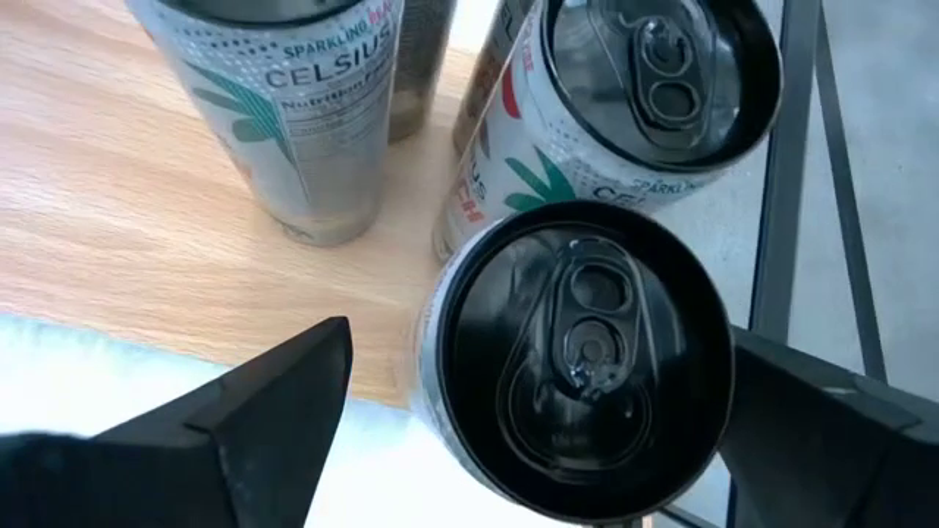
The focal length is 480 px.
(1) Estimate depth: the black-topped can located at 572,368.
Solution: I'd estimate 0.086 m.
